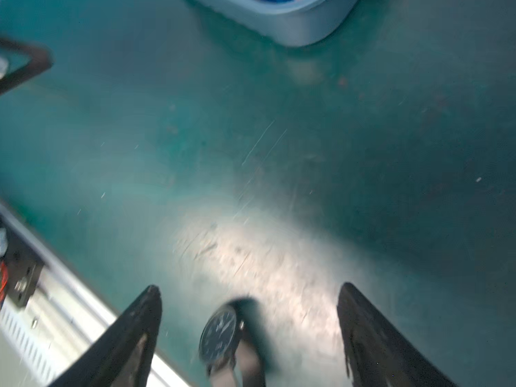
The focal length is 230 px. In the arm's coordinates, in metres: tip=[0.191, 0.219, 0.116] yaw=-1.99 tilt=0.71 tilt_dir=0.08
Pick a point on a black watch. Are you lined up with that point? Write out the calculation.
Black watch: pixel (226, 350)
Spot straight below the gripper: (297, 258)
Offset right in the image ≈ -0.047 m
Offset up in the image ≈ -0.058 m
Image right, in the arm's axes = (cos(yaw), sin(yaw)) = (cos(-1.99), sin(-1.99)) = (-0.407, -0.913)
Image up, in the arm's axes = (-sin(yaw), cos(yaw)) = (0.913, -0.407)
Move = offset right · image right + offset up · image up = -0.047 · (-0.407, -0.913) + (-0.058) · (0.913, -0.407) = (-0.034, 0.067) m
Goal = tip + move = (0.191, 0.219) + (-0.034, 0.067) = (0.157, 0.286) m
Length of the move = √((-0.034)² + 0.067²) = 0.075 m
Lined up (within 0.02 m)? 0.075 ≥ 0.02, so no
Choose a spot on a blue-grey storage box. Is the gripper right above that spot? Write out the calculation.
Blue-grey storage box: pixel (299, 22)
Spot straight below the gripper: (297, 258)
Offset right in the image ≈ 0.013 m
Offset up in the image ≈ 0.161 m
Image right, in the arm's axes = (cos(yaw), sin(yaw)) = (cos(-1.99), sin(-1.99)) = (-0.407, -0.913)
Image up, in the arm's axes = (-sin(yaw), cos(yaw)) = (0.913, -0.407)
Move = offset right · image right + offset up · image up = 0.013 · (-0.407, -0.913) + 0.161 · (0.913, -0.407) = (0.142, -0.077) m
Goal = tip + move = (0.191, 0.219) + (0.142, -0.077) = (0.333, 0.142) m
Length of the move = √(0.142² + (-0.077)²) = 0.162 m
Lined up (within 0.02 m)? 0.162 ≥ 0.02, so no
